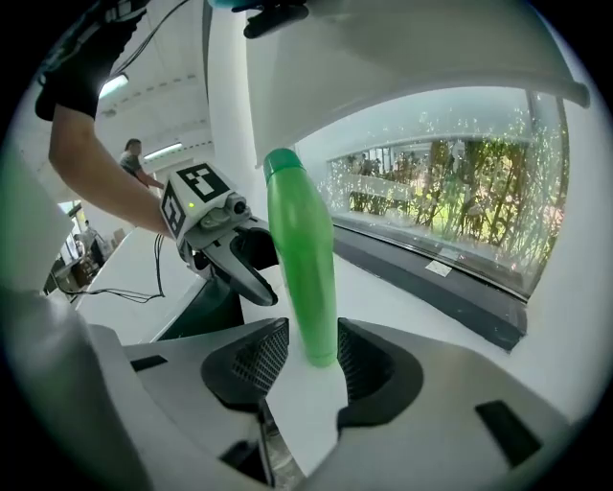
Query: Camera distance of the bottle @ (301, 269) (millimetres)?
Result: The camera is 102 millimetres from the bottle @ (301, 269).
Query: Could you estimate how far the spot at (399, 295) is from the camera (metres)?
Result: Depth: 0.236 metres.
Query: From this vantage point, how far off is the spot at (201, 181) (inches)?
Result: I'd say 5.5 inches.
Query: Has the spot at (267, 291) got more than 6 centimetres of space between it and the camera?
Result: yes
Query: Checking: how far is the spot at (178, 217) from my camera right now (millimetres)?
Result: The camera is 126 millimetres from the spot at (178, 217).
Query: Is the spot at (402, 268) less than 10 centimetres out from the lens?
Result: no
